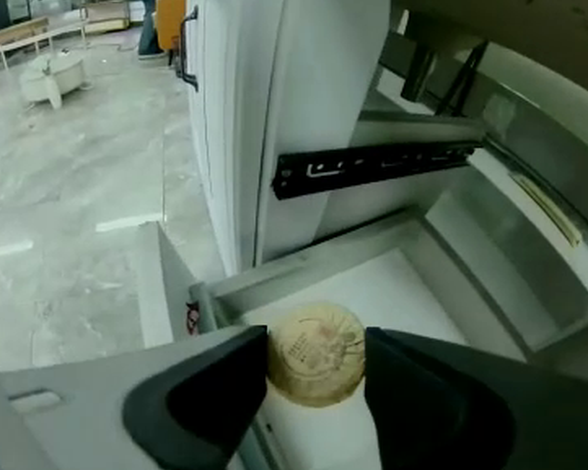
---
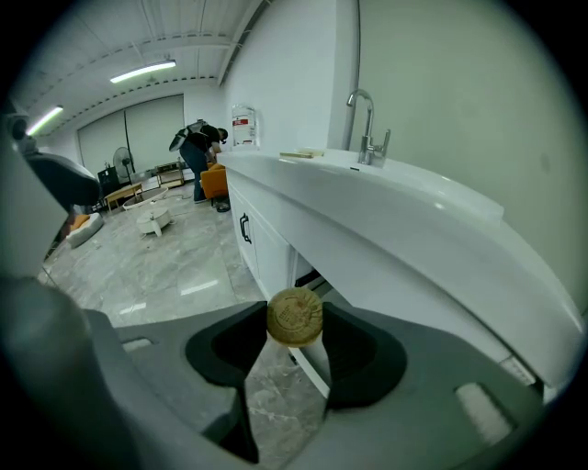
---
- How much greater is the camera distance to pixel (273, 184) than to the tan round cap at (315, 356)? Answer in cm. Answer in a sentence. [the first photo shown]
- The distance from the camera to pixel (273, 184) exceeds that to the tan round cap at (315, 356) by 4.5 centimeters.
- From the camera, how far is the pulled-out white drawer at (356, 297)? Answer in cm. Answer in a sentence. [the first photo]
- The distance from the camera to the pulled-out white drawer at (356, 297) is 24.1 centimeters.
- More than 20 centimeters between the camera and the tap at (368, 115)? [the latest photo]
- yes
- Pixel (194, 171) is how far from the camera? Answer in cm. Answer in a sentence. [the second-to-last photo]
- In camera coordinates, pixel (194, 171) has a depth of 86.9 centimeters.
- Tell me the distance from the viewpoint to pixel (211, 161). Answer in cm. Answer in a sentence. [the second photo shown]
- The estimated depth of pixel (211, 161) from the camera is 214.2 centimeters.
